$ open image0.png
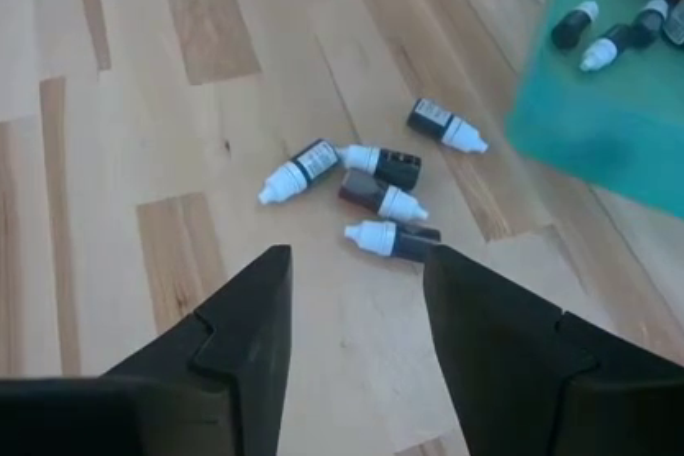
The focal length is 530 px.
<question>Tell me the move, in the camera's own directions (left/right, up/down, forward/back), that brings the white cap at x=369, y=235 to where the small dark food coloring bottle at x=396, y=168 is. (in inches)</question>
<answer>right 0.7, up 1.4, forward 0.8</answer>
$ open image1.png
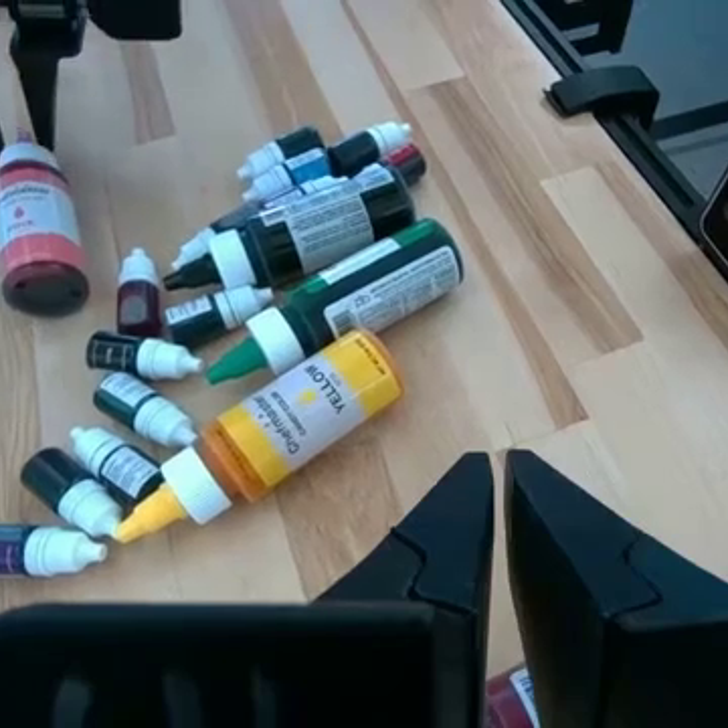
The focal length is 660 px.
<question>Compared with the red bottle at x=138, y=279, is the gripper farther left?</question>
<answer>No.</answer>
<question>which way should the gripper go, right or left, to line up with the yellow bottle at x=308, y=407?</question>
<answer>left</answer>
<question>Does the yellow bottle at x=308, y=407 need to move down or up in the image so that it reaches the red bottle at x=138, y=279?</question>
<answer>up</answer>
